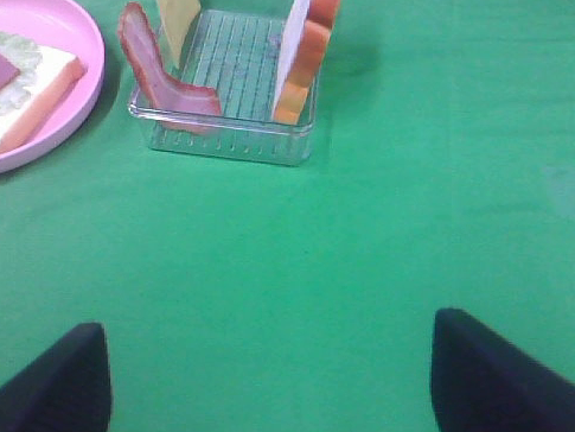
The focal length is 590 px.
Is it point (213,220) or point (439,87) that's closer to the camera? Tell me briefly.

Point (213,220) sits closer.

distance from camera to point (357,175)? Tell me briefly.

Maybe 0.446m.

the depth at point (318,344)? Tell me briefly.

Roughly 0.370m.

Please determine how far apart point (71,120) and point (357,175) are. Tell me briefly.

About 0.214m apart.

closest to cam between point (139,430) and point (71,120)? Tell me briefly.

It looks like point (139,430) is nearer.

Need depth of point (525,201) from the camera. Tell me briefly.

That's 0.440m.

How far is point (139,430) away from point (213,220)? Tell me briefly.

Roughly 0.146m.

